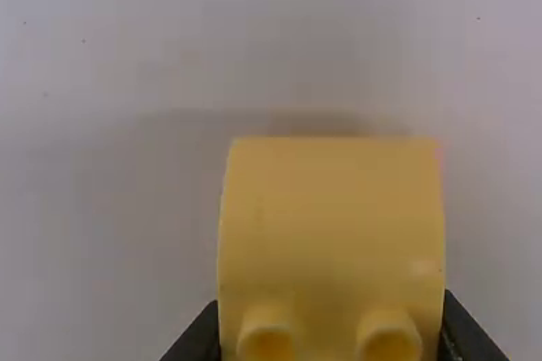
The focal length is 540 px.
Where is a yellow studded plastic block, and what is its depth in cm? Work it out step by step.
Pixel: (331, 255)
Edges: (218, 296), (442, 296)
Size in pixels = 442 - 218 = 224 px
Actual size ≈ 3.1 cm
Depth = focal length * actual size / size in pixels = 540 * 3.1 / 224 = 7.5 cm
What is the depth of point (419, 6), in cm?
10.0
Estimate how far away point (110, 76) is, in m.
0.101
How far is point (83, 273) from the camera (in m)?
0.109
